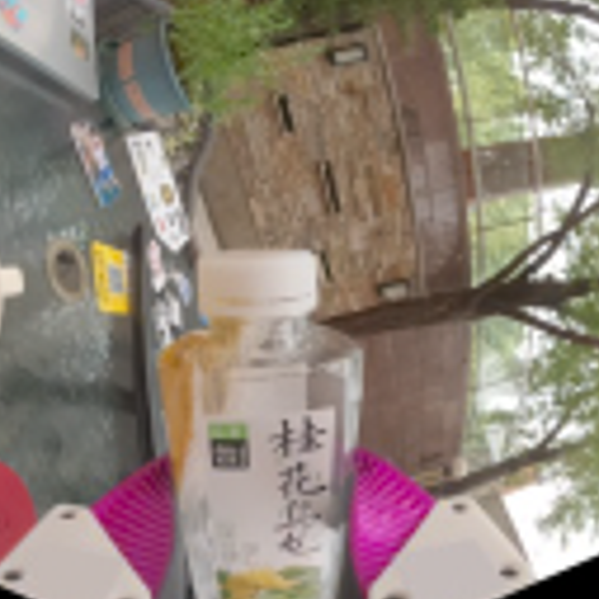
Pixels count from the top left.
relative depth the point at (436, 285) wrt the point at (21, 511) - 378 cm
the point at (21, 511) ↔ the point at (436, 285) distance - 411 cm
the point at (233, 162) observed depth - 329 cm
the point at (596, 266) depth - 338 cm
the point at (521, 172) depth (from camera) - 339 cm
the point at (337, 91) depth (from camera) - 304 cm
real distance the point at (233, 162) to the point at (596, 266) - 371 cm
